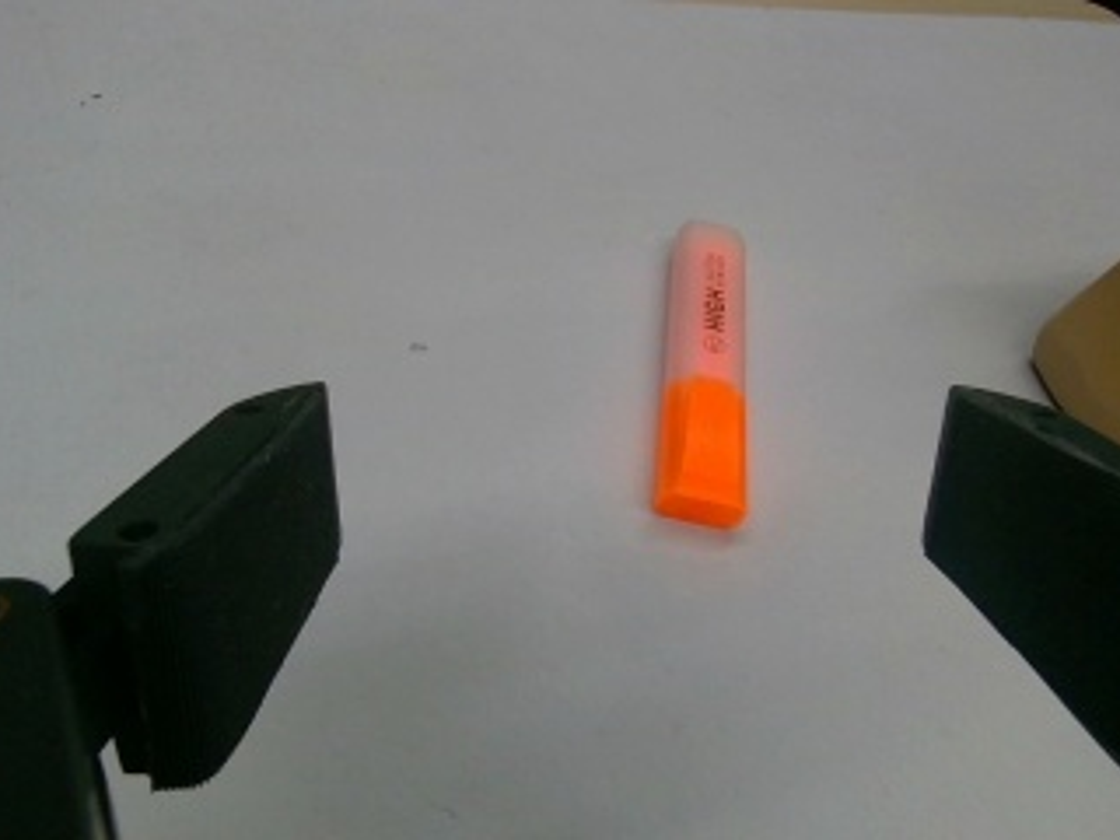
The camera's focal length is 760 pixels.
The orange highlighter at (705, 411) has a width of 0.023 m.
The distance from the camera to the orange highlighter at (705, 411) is 0.214 m.
